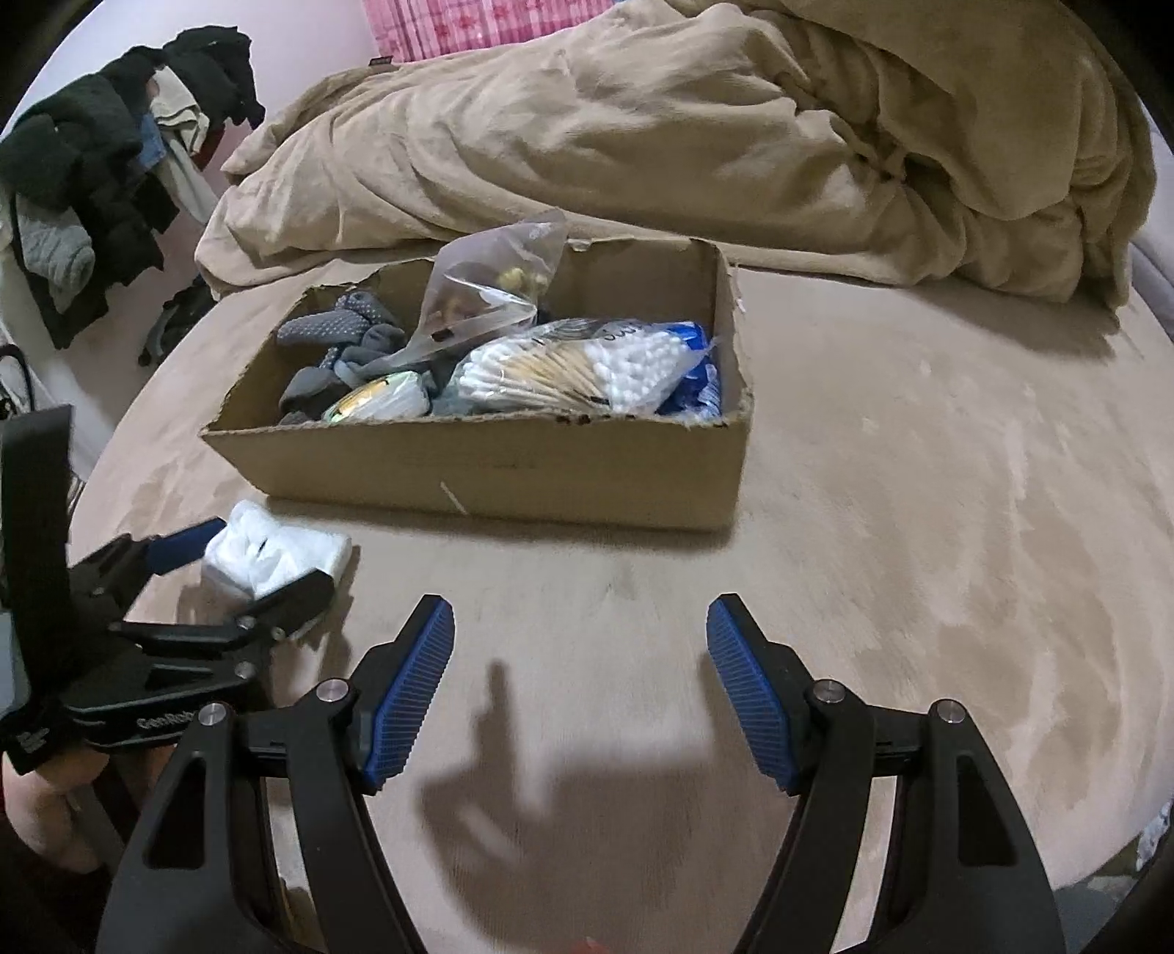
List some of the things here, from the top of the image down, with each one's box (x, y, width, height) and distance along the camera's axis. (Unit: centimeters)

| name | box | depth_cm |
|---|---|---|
| clear plastic bag | [380, 209, 188, 164] | 17.4 |
| cardboard box | [202, 238, 551, 292] | 14.4 |
| gray sock | [335, 289, 64, 40] | 22.8 |
| gray sock | [276, 309, 95, 37] | 21.8 |
| clear plastic bag | [448, 319, 264, 96] | 15.5 |
| blue plastic packet | [657, 322, 64, 98] | 18.3 |
| gray sock | [360, 323, 46, 31] | 22.8 |
| gray sock | [335, 346, 51, 21] | 22.1 |
| gray sock | [279, 367, 73, 53] | 20.7 |
| clear plastic bag | [321, 371, 109, 52] | 18.7 |

